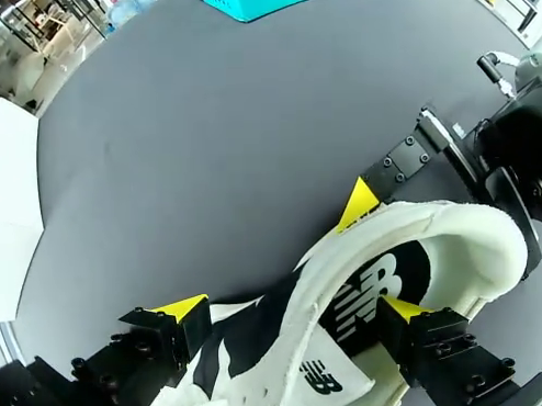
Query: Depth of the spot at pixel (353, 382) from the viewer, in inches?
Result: 2.9 in
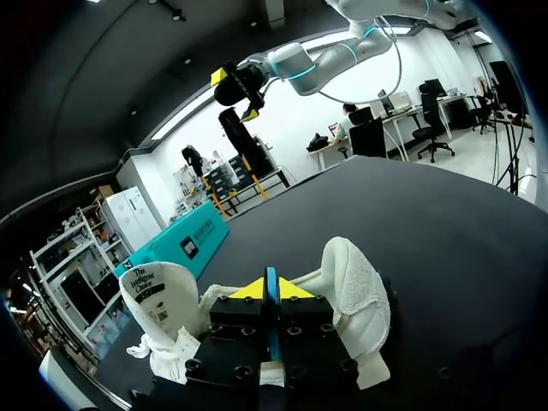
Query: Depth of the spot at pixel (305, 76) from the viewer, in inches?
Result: 15.8 in
